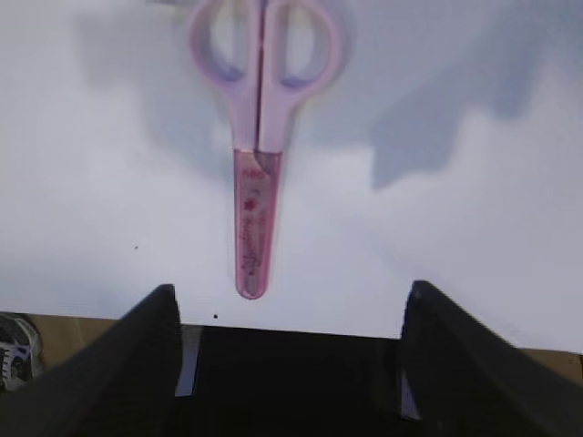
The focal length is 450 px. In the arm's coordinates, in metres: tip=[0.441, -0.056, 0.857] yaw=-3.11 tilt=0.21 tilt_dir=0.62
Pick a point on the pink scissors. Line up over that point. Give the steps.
Pink scissors: pixel (259, 137)
Spot straight below the gripper: (315, 182)
Offset right in the image ≈ -0.020 m
Offset up in the image ≈ 0.020 m
Image right, in the arm's axes = (cos(yaw), sin(yaw)) = (cos(-3.11), sin(-3.11)) = (-1.000, -0.032)
Image up, in the arm's axes = (-sin(yaw), cos(yaw)) = (0.032, -1.000)
Move = offset right · image right + offset up · image up = -0.020 · (-1.000, -0.032) + 0.020 · (0.032, -1.000) = (0.021, -0.019) m
Goal = tip + move = (0.441, -0.056) + (0.021, -0.019) = (0.462, -0.075) m
Length of the move = √(0.021² + (-0.019)²) = 0.028 m
Lined up already (within 0.02 m)? 0.028 ≥ 0.02, so no
